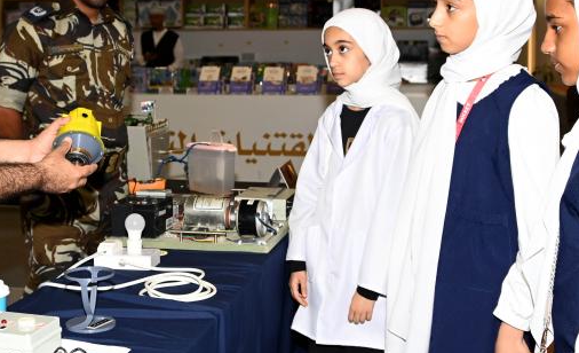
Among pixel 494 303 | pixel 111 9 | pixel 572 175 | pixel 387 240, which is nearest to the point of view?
pixel 572 175

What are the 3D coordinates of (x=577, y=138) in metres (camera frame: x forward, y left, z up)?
(1.65, -0.53, 0.07)

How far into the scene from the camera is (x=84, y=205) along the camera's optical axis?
3266mm

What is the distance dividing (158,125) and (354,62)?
87 centimetres

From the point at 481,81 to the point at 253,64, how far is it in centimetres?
468

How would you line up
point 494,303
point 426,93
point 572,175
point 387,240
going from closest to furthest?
1. point 572,175
2. point 494,303
3. point 387,240
4. point 426,93

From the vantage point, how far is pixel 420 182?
7.06 ft

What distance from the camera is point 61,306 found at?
1.94 meters

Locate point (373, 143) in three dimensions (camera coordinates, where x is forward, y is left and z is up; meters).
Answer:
(2.51, -0.24, 0.09)

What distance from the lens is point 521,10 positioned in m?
2.16

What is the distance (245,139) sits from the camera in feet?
20.7

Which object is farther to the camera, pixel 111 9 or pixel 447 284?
pixel 111 9

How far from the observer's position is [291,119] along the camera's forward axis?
6.21 metres

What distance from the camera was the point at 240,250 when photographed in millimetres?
2516

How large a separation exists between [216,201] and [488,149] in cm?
90

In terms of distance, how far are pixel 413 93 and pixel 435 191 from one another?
419 centimetres

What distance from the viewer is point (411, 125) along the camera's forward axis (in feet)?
8.39

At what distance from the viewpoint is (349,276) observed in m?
2.54

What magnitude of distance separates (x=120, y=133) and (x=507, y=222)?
172cm

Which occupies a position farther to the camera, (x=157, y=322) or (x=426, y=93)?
(x=426, y=93)

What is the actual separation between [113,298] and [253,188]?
1.21 meters

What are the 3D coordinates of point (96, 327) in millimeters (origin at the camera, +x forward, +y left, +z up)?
(1787, 396, -309)
